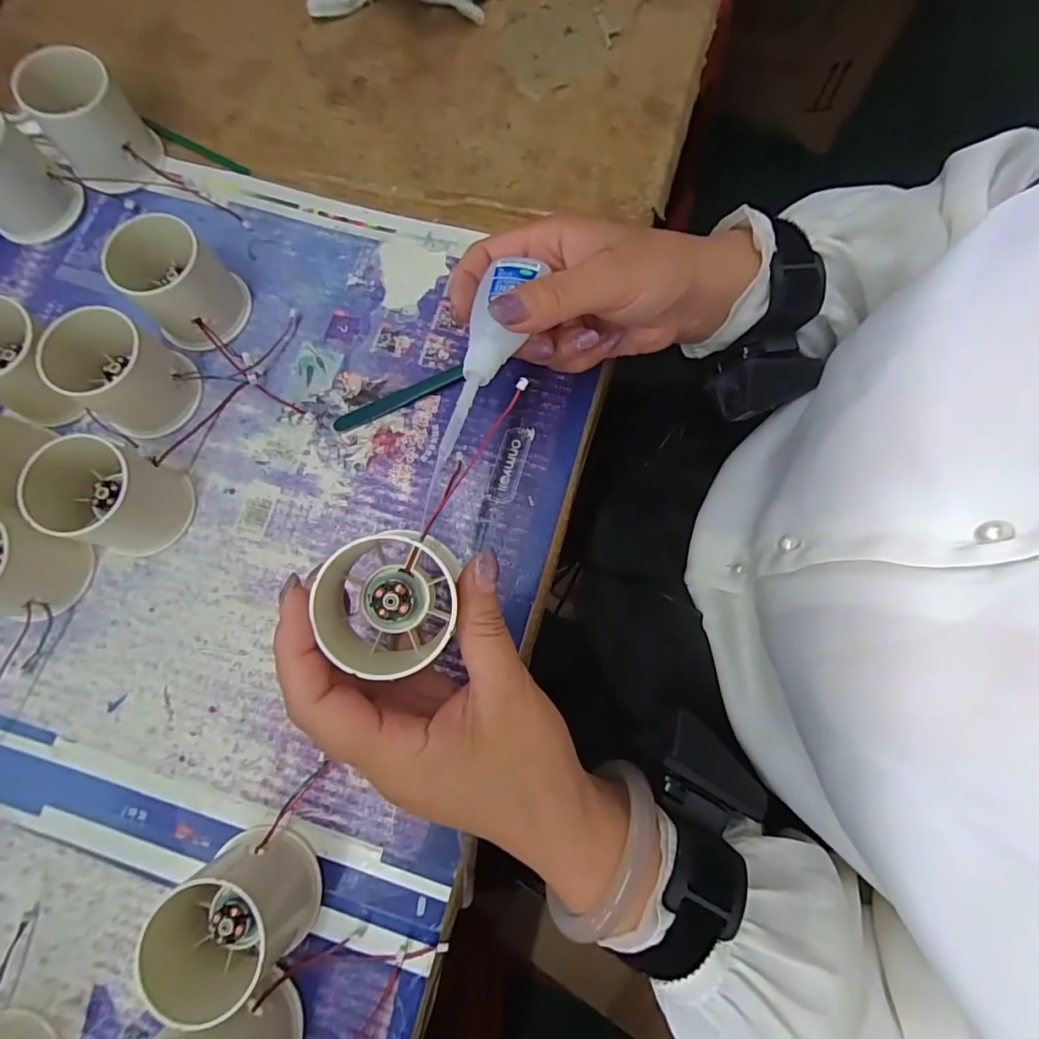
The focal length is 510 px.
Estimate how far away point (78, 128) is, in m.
0.292
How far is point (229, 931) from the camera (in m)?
0.198
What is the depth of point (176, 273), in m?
0.270
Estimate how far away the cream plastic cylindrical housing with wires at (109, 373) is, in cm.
28.5
